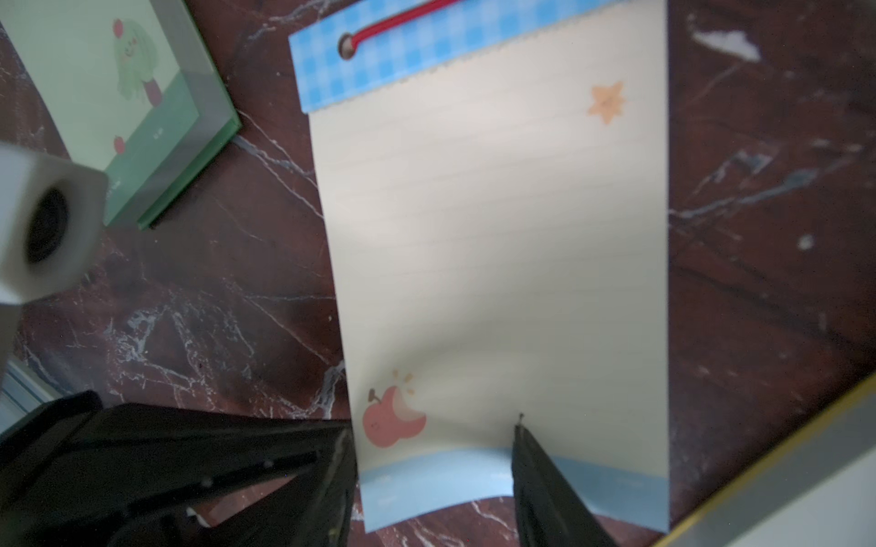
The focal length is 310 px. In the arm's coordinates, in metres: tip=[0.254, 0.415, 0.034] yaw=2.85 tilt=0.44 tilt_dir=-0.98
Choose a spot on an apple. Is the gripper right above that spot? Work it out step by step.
Apple: pixel (384, 430)
Where the gripper would land: (442, 423)
Gap right in the image: about -0.020 m
Gap up in the image: about -0.005 m
Image right, in the arm's axes = (cos(yaw), sin(yaw)) = (cos(2.85), sin(2.85)) = (-0.958, 0.287)
Image up, in the arm's axes = (-sin(yaw), cos(yaw)) = (-0.287, -0.958)
Move = gap right * image right + gap up * image up = -0.020 * (-0.958, 0.287) + (-0.005) * (-0.287, -0.958) = (0.021, -0.001) m
Goal = tip + move = (0.254, 0.415) + (0.021, -0.001) = (0.275, 0.414) m
Distance to move = sqrt(0.021^2 + (-0.001)^2) = 0.021 m
Lined up (within 0.02 m)? 0.021 >= 0.02, so no
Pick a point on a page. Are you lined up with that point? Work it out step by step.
Page: pixel (491, 169)
Where the gripper would land: (442, 423)
Gap right in the image: about 0.013 m
Gap up in the image: about 0.077 m
Image right, in the arm's axes = (cos(yaw), sin(yaw)) = (cos(2.85), sin(2.85)) = (-0.958, 0.287)
Image up, in the arm's axes = (-sin(yaw), cos(yaw)) = (-0.287, -0.958)
Move = gap right * image right + gap up * image up = 0.013 * (-0.958, 0.287) + 0.077 * (-0.287, -0.958) = (-0.035, -0.070) m
Goal = tip + move = (0.254, 0.415) + (-0.035, -0.070) = (0.219, 0.345) m
Distance to move = sqrt((-0.035)^2 + (-0.070)^2) = 0.078 m
Lined up (within 0.02 m)? 0.078 >= 0.02, so no
